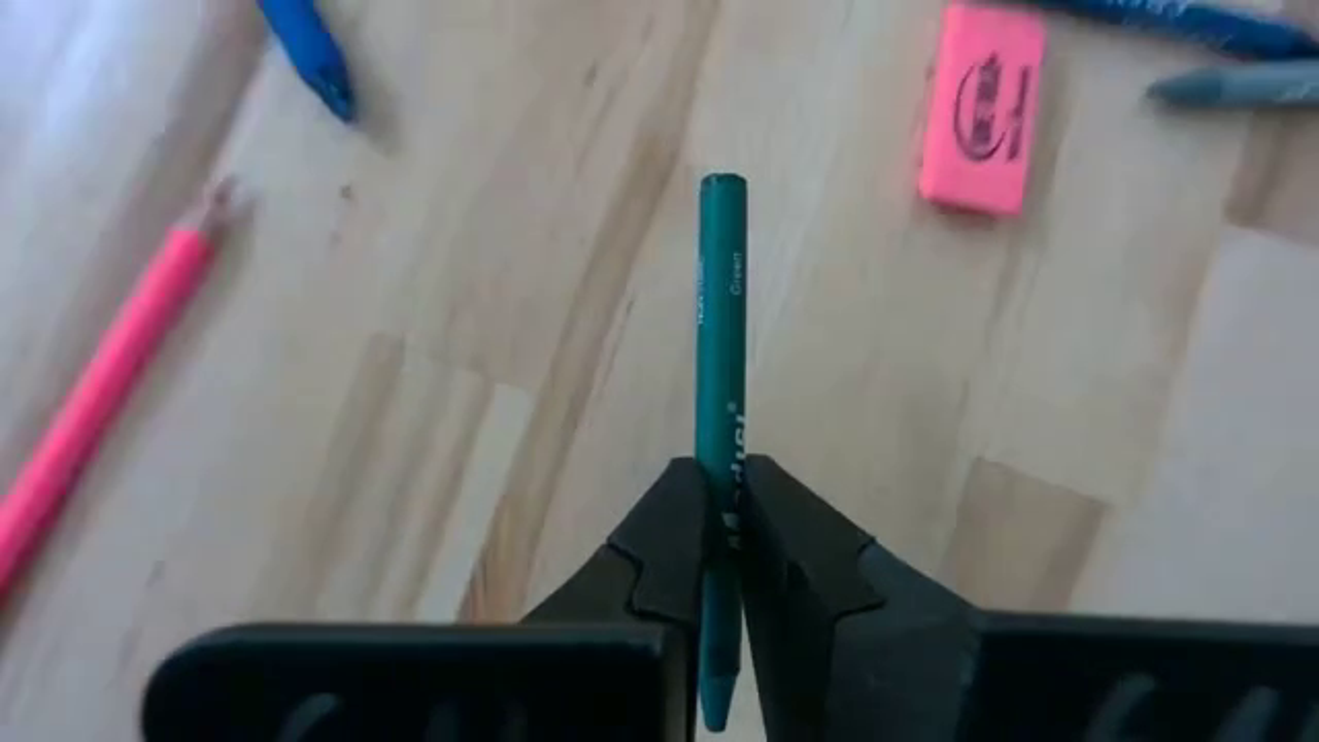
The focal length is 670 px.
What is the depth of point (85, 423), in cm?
14.4
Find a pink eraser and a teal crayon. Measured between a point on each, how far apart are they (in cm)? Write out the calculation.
Pink eraser: at (992, 44), depth ≈ 15.5 cm
Teal crayon: at (722, 256), depth ≈ 9.7 cm
Gap in the image plane ≈ 9.2 cm
Depth gap = 15.5 - 9.7 = 5.8 cm
Distance = √(gap in the image plane² + depth gap²) = √(9.2² + 5.8²) = 10.9 cm
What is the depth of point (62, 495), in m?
0.145
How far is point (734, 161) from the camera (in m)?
0.154
